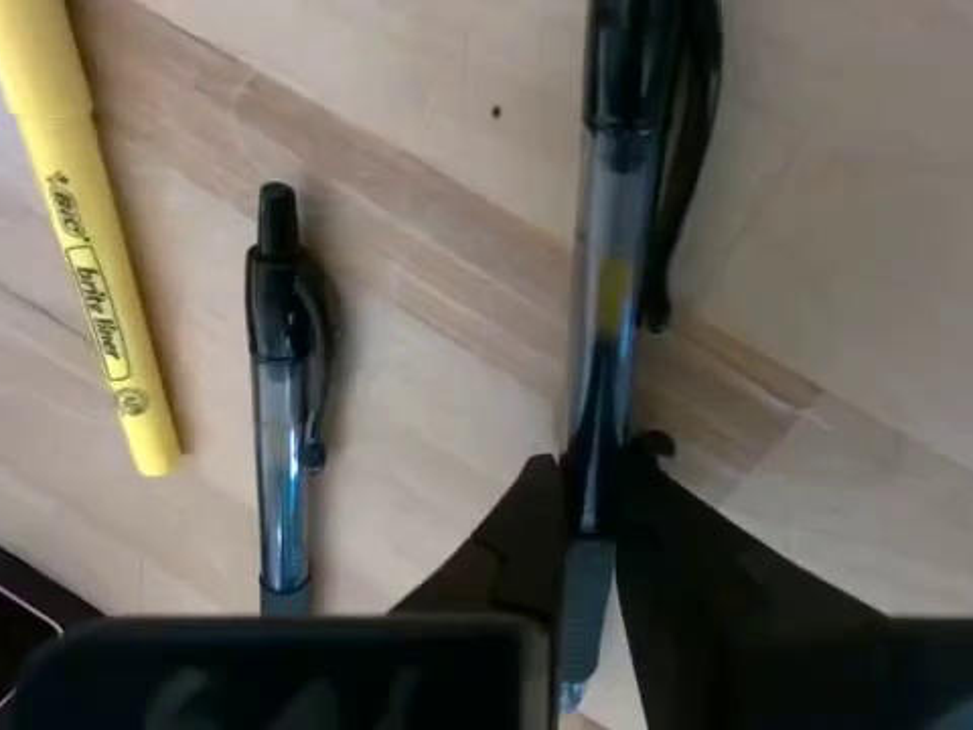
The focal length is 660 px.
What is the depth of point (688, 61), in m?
0.07
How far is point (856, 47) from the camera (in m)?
0.07
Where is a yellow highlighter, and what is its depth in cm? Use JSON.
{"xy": [61, 114], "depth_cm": 10.1}
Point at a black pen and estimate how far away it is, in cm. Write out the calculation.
Position in the image: (290, 333)
Opposite edges: (255, 400), (327, 397)
Size in pixels = √((327 − 255)² + (400 − 397)²) = 72 px
Physical size ≈ 1.2 cm
Distance = focal length × physical size / size in pixels = 660 × 1.2 / 72 = 11.0 cm
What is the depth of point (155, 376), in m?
0.13
